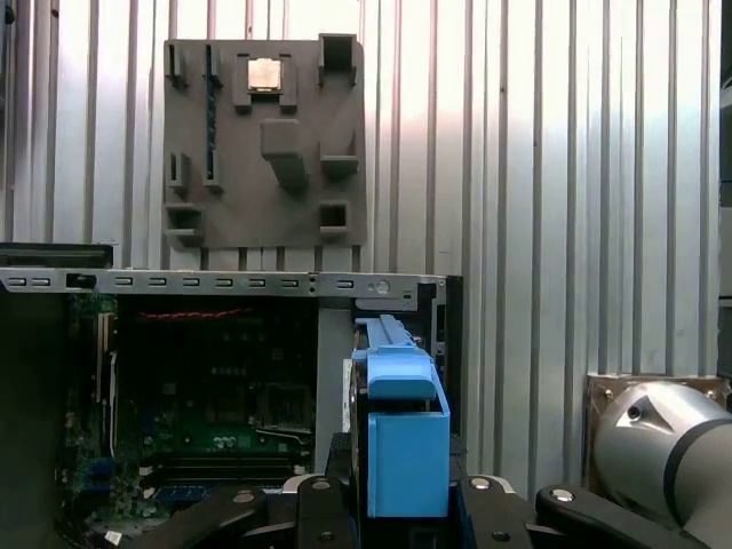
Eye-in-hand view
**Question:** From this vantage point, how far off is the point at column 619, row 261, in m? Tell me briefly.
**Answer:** 0.510 metres from the camera.

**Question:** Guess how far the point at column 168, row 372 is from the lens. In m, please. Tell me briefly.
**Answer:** That's 0.454 metres.

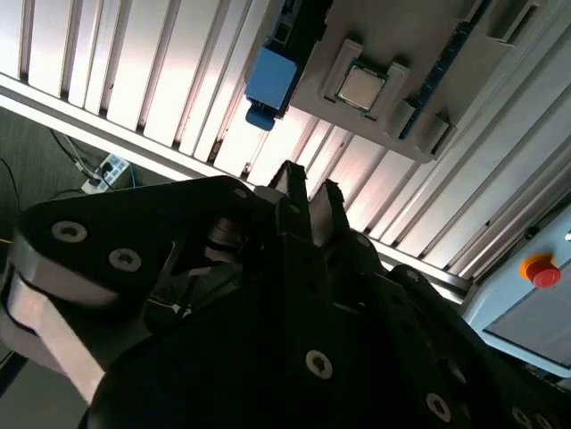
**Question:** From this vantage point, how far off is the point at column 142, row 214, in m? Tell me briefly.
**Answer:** 0.085 metres from the camera.

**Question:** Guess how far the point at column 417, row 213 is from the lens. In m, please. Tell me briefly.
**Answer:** That's 0.410 metres.

